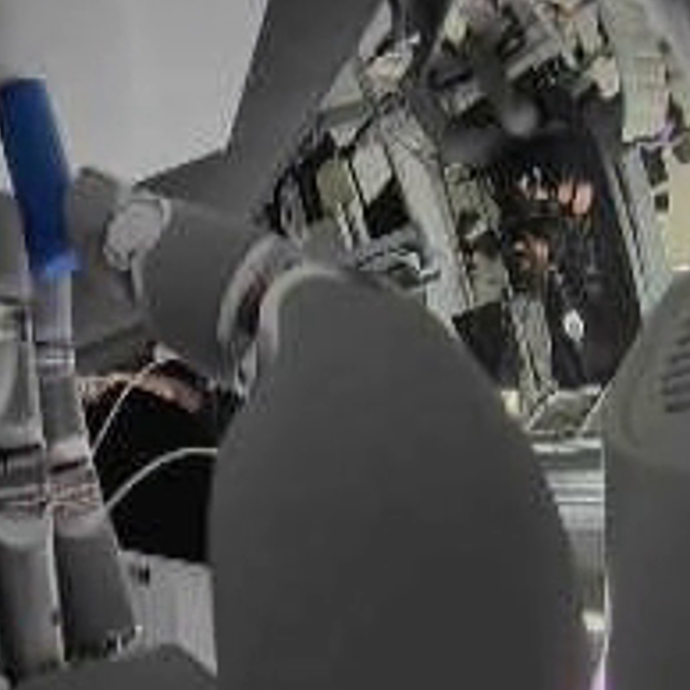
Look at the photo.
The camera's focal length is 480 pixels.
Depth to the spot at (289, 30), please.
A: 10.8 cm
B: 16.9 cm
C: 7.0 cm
B
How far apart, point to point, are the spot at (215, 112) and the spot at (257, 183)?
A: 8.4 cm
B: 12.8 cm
B
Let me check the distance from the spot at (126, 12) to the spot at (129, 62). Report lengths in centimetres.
2.1 cm
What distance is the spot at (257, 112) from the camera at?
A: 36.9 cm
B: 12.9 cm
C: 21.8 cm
C
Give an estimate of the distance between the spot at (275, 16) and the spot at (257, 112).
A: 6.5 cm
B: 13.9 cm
A
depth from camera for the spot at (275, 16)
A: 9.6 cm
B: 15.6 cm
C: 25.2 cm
B
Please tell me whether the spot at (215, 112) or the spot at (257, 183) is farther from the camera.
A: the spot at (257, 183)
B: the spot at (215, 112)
A
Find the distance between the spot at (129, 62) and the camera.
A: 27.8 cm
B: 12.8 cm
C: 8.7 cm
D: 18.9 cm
B
